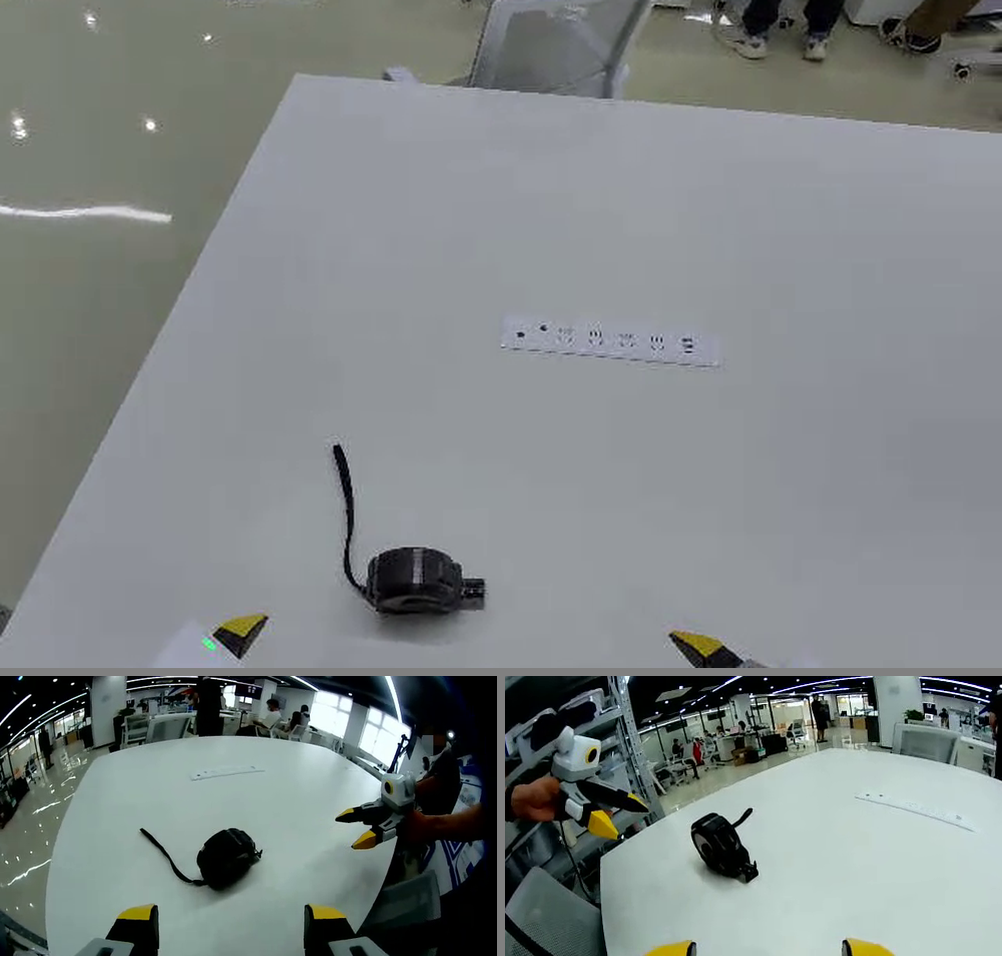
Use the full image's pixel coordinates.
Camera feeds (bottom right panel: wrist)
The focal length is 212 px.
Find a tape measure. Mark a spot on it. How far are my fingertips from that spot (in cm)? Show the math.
Where the fingertips would meet: pixel (777, 940), depth ≈ 12.5 cm
Tape measure: pixel (720, 839), depth ≈ 28.4 cm
Ahead = object depth - fingertip depth = 28.4 - 12.5 = 15.9 cm
Right of the fingertips ≈ -7.3 cm
Down from the fingertips ≈ -6.6 cm
Distance = √(ahead² + right² + down²) = √(15.9² + (-7.3)² + (-6.6)²) = 18.7 cm
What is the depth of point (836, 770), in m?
0.674
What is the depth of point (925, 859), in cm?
25.8
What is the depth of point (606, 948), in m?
0.215
